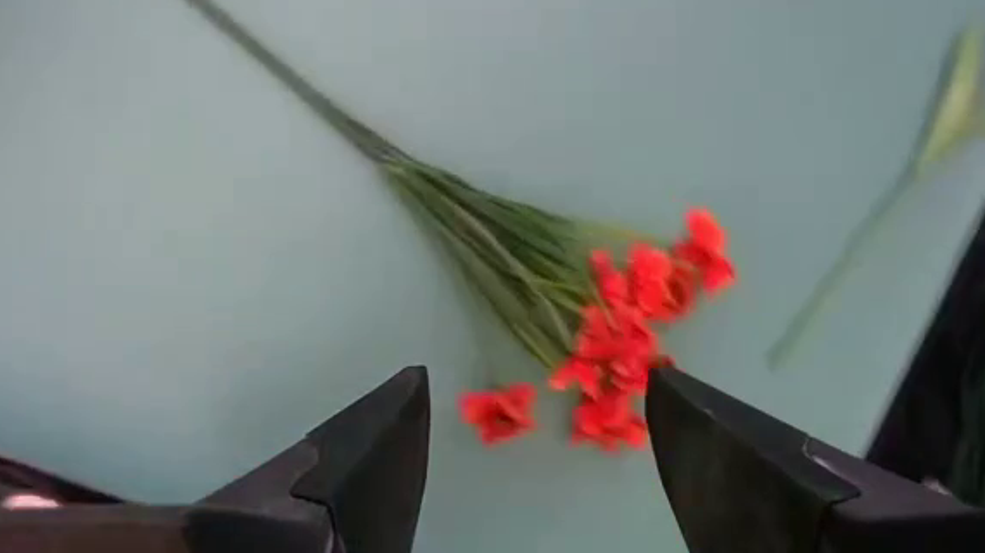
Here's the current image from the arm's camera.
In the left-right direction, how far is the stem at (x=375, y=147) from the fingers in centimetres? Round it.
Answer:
6 cm left.
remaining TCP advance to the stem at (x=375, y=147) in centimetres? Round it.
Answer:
18 cm.
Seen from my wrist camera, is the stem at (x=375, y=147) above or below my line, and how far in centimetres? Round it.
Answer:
3 cm up.
